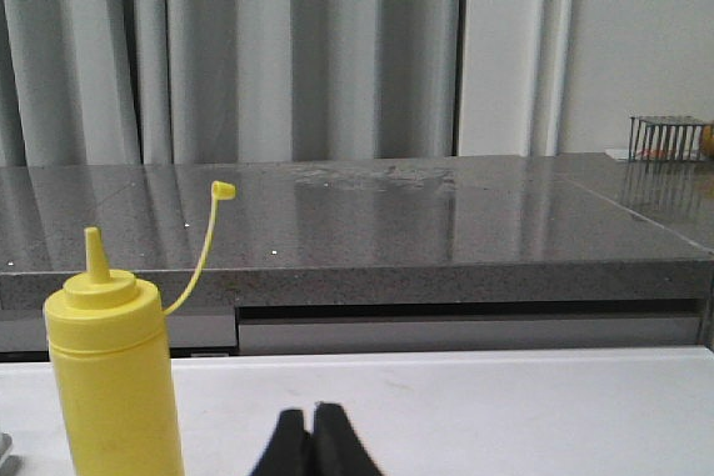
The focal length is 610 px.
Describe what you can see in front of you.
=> A yellow squeeze bottle with its cap hanging on a strap stands at a white surface, with a dark polished stone counter and grey curtains behind it and a dark gripper tip at the bottom edge.
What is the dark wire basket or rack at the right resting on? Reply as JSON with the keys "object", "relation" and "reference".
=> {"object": "dark wire basket or rack", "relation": "on", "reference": "dark stone counter"}
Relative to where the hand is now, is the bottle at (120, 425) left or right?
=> left
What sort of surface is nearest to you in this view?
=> A plain white, flat surface like a tabletop is nearest to me.
